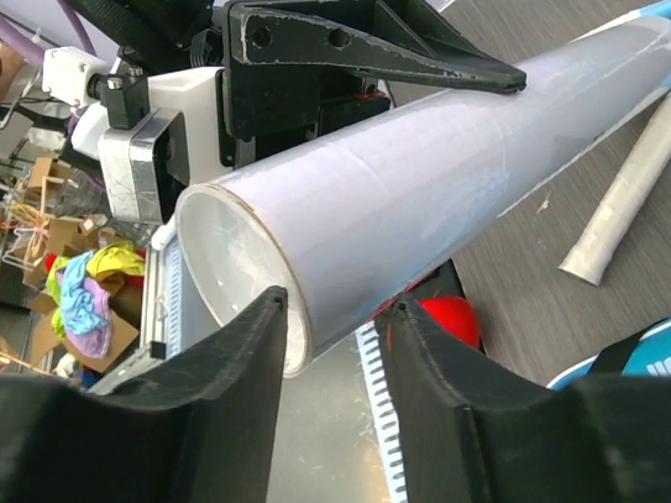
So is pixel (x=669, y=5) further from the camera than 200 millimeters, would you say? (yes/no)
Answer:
yes
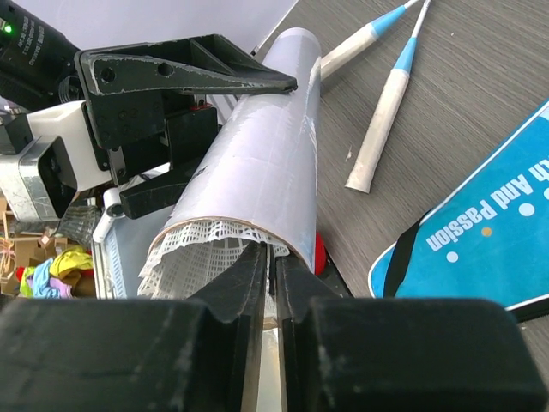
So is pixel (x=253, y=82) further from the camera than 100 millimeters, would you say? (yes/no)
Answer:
yes
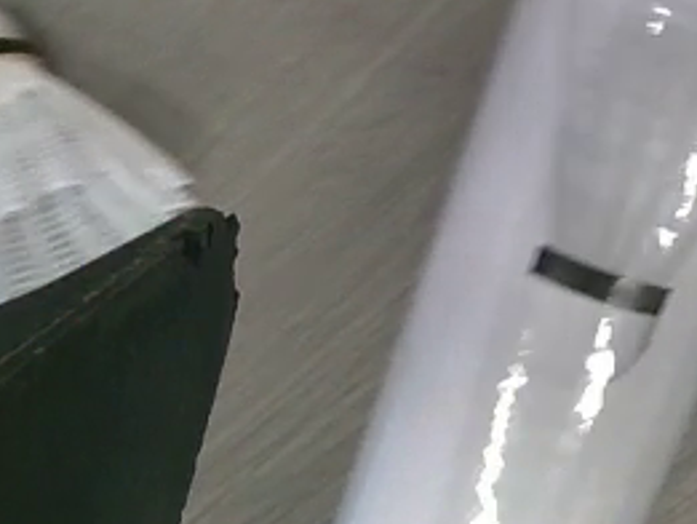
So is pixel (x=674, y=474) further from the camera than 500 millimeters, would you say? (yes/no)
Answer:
no
